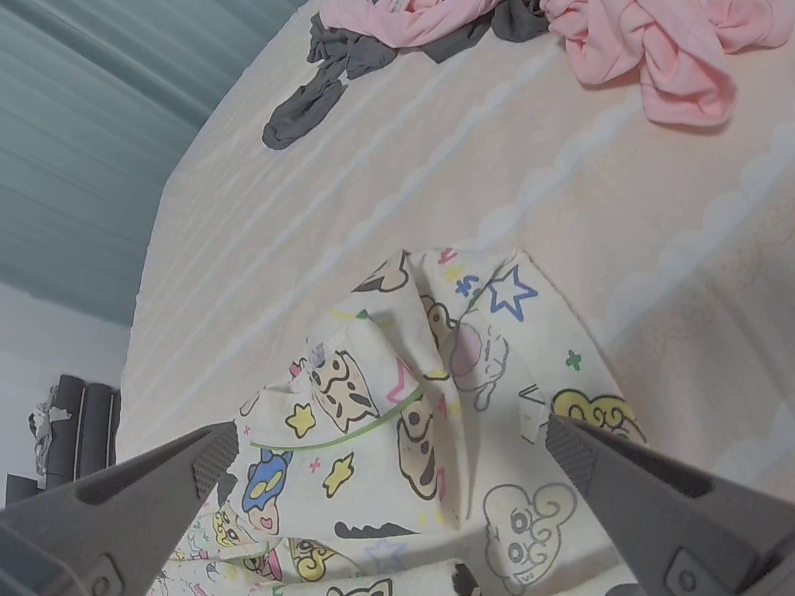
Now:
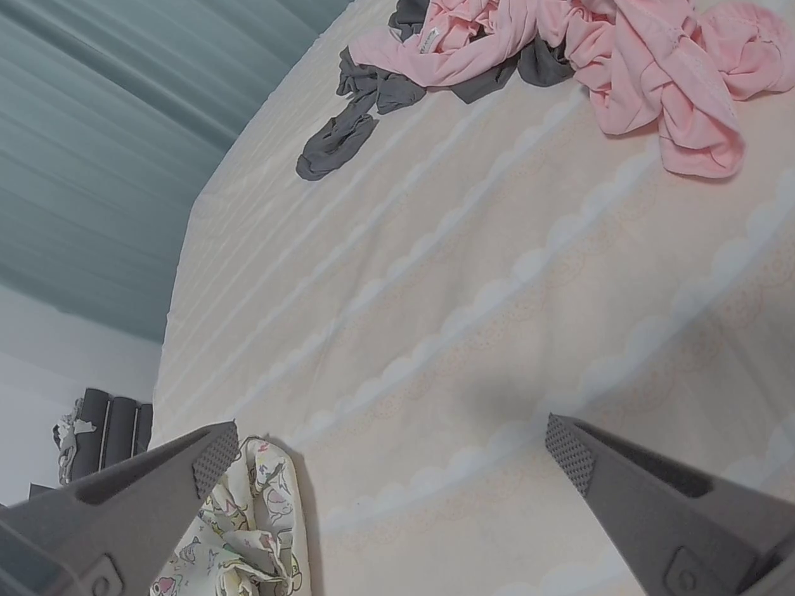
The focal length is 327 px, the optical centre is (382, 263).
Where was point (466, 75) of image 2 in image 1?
[438, 34]
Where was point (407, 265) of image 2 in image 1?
[368, 228]
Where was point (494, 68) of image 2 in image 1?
[467, 25]
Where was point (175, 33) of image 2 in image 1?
[150, 7]
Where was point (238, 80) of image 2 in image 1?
[216, 57]
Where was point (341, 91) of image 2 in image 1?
[312, 58]
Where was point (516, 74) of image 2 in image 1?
[490, 31]
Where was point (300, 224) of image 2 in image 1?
[264, 193]
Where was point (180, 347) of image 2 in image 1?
[148, 328]
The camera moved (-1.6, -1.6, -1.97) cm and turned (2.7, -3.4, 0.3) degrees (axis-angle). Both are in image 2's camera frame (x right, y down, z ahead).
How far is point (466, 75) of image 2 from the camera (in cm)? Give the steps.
Same point in image 1: (438, 34)
Lens distortion: too large to triangulate
Depth ≈ 28.6 cm
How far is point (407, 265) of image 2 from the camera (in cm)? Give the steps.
Same point in image 1: (368, 228)
Lens distortion: small
Corrected for the turn = (368, 228) rotated by (-2.7, 3.4, -0.3) degrees = (387, 244)
Disparity in y = 244 − 265 = -21 px
Pixels from centre = 244 − 263 = -19 px
Depth = (focal length × move down − pixels from centre × move ahead) ÷ disparity = (327 × (-1.6) − (-19) × (-1.97)) ÷ (-21) = (-523.2 − 37.43) ÷ (-21) = -560.63 ÷ (-21) = 26.7 cm
